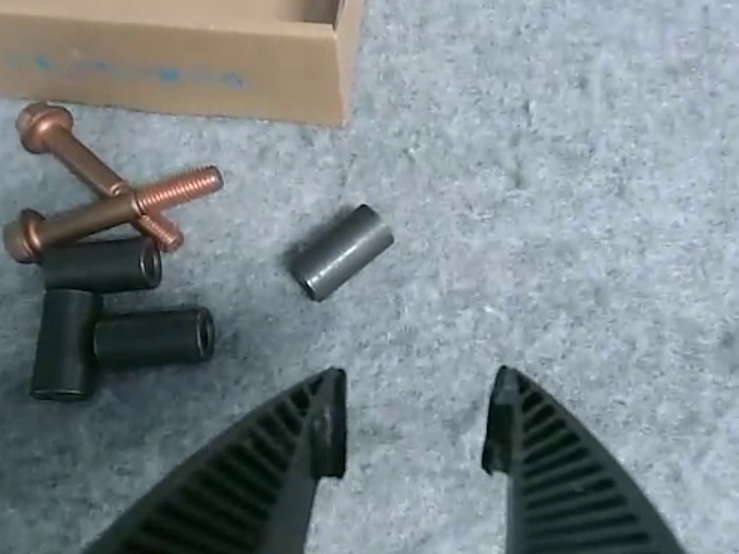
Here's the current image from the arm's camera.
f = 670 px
Camera distance of the spot at pixel (130, 459), in centimetres?
21.7 centimeters
Estimate how far from the lens the lone sleeve at pixel (341, 250) is. (Unit: centimetres)
22.4 centimeters
From where this photo was taken, how far away is the spot at pixel (506, 253), in centimetres?
23.7 centimeters
From where the camera is, is the spot at pixel (150, 393) the more distant one compared to the spot at pixel (582, 475)? Write 1 for yes and 0 for no.
1
How far into the scene is the spot at pixel (30, 215), counting from the camera, in centimetres?
23.4 centimeters
Range to the spot at pixel (64, 480), in centimetres?
21.6 centimeters
